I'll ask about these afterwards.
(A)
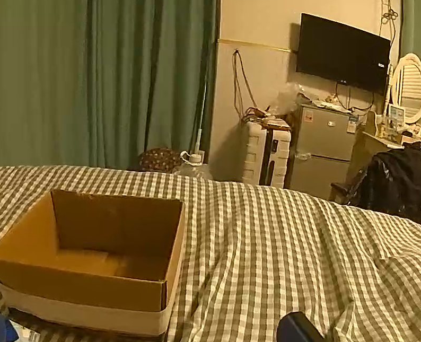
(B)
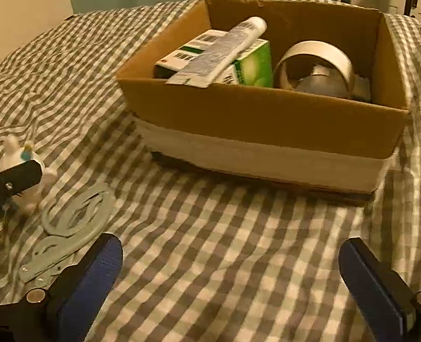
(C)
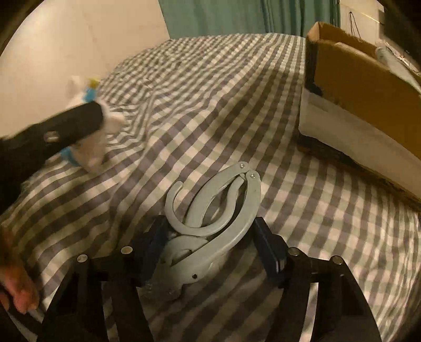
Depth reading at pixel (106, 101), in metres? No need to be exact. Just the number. 0.2
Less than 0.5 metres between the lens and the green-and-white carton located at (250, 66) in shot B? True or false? true
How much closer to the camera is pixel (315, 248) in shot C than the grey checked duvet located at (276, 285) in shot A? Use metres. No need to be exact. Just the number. 0.4
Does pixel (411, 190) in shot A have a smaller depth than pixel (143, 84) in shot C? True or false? false
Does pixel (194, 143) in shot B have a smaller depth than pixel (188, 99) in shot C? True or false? false
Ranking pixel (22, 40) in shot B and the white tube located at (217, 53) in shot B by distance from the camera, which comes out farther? pixel (22, 40) in shot B
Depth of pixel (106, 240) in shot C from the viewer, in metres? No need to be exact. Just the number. 0.1
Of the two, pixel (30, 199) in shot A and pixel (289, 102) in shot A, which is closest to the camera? pixel (30, 199) in shot A
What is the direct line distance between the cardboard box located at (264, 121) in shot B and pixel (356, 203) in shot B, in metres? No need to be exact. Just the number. 0.1
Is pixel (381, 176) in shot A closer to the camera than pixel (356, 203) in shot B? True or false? false
